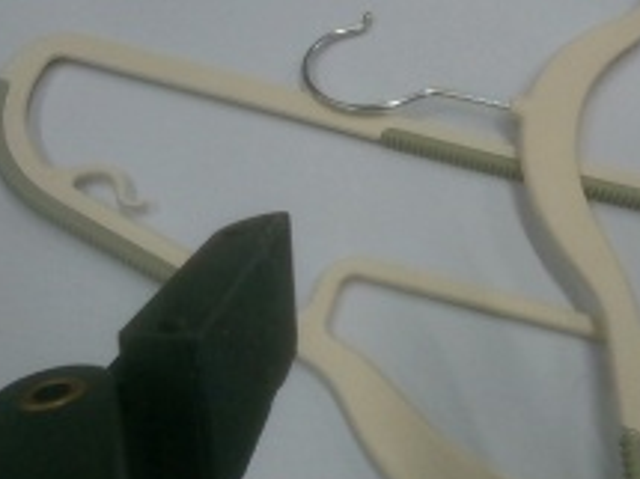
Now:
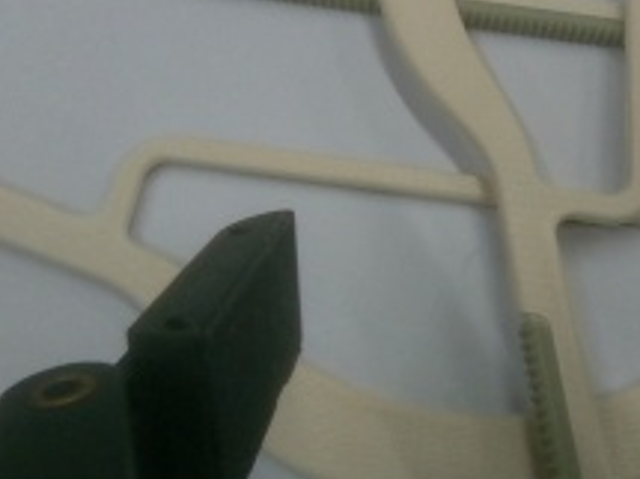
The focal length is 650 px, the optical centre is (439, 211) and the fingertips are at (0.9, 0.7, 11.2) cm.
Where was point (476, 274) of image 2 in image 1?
[585, 394]
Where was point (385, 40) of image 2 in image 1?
[524, 200]
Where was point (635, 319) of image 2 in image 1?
out of view
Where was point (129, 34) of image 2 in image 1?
[334, 178]
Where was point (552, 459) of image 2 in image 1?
out of view
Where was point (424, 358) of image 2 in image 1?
[542, 454]
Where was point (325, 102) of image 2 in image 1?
[476, 245]
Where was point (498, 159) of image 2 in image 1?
[607, 302]
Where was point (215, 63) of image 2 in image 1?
[396, 207]
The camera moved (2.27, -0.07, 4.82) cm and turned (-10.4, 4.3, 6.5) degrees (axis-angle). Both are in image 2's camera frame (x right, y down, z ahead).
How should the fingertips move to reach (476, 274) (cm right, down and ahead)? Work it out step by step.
In image 1: (585, 394)
Lens distortion: small
Without the rotation = (585, 394) rotated by (10.4, -4.3, -6.5) degrees = (543, 256)
Shift in x = 543 - 476 = 67 px
Pixels from centre = 543 - 439 = 104 px
Depth = (focal length * move right - pixels from centre * move ahead) / shift = (650 * 2.27 - 104 * 4.82) / 67 = (1475.5 - 501.28) / 67 = 974.22 / 67 = 14.5 cm
Right of the camera = (x - centre x) * depth / focal length = (476 - 439) * 14.5 / 650 = 0.8 cm
Down from the camera = (y - centre y) * depth / focal length = (274 - 211) * 14.5 / 650 = 1.4 cm
From the fingertips = (right, down, depth) - fingertips = (0.8, 1.4, 14.5) - (0.9, 0.7, 11.2) = (-0.1, 0.7, 3.3) cm
Between the fingers? no
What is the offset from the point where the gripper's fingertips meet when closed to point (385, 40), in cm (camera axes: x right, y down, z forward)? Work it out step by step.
In image 1: (524, 200)
Lens distortion: small
Without the rotation = (524, 200) rotated by (10.4, -4.3, -6.5) degrees = (467, 74)
Shift in x = 467 - 385 = 82 px
Pixels from centre = 467 - 439 = 28 px
Depth = (focal length * move right - pixels from centre * move ahead) / shift = (650 * 2.27 - 28 * 4.82) / 82 = (1475.5 - 134.96) / 82 = 1340.54 / 82 = 16.3 cm
Right of the camera = (x - centre x) * depth / focal length = (385 - 439) * 16.3 / 650 = -1.4 cm
Down from the camera = (y - centre y) * depth / focal length = (40 - 211) * 16.3 / 650 = -4.3 cm
From the fingertips = (right, down, depth) - fingertips = (-1.4, -4.3, 16.3) - (0.9, 0.7, 11.2) = (-2.3, -5.0, 5.1) cm
Between the fingers? no
